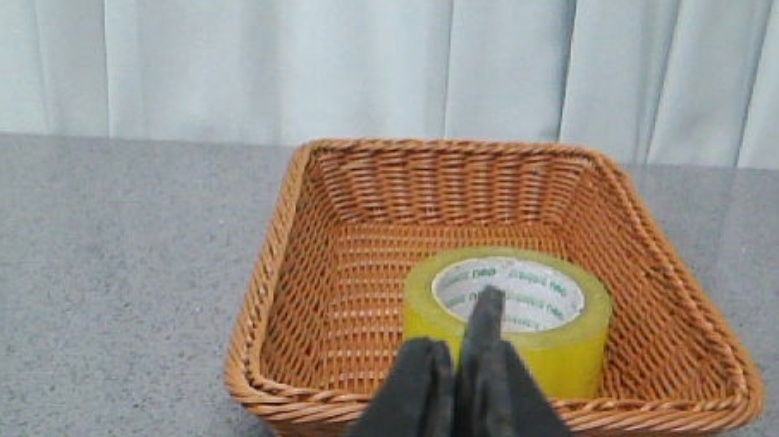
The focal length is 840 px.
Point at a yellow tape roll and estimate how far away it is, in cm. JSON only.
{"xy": [558, 307], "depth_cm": 47.3}
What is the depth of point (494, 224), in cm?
66.4
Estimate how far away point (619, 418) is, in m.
0.356
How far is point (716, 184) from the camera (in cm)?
82.3
